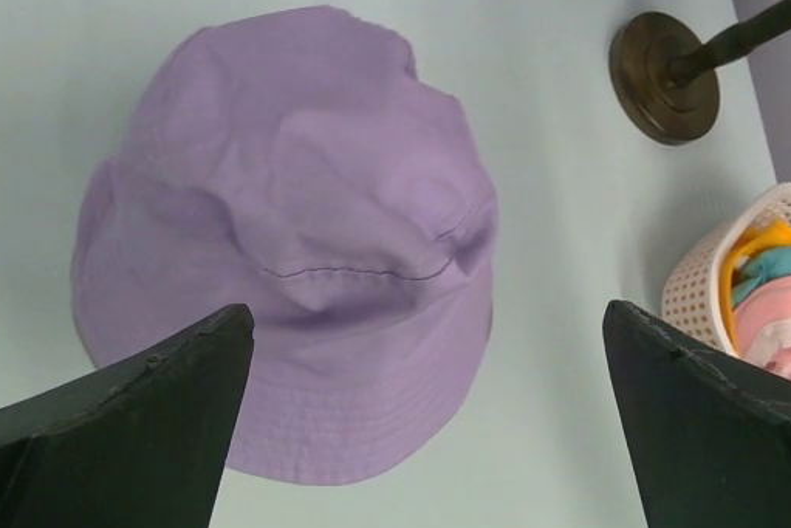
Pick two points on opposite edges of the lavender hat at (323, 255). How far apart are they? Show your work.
Actual size ~ 21.1 cm
Edge pixels: (126, 136), (483, 353)
Apparent size = sqrt((483 - 126)**2 + (353 - 136)**2) = 418 px
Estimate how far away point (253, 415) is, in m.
0.270
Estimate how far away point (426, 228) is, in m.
0.233
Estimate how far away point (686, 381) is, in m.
0.101
